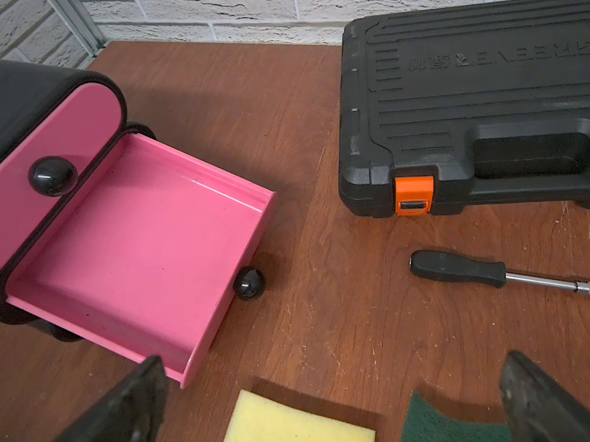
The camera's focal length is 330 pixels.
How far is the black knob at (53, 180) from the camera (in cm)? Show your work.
Real size ≈ 3.0 cm
Opposite edges: (53, 156), (53, 196)
Size in the image = 196 − 156 = 40 px
Distance from the camera = focal length × real size / size in the image = 330 × 3.0 / 40 = 24.8 cm
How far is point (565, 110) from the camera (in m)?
0.329
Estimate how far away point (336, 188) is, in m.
0.410
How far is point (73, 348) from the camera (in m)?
0.340
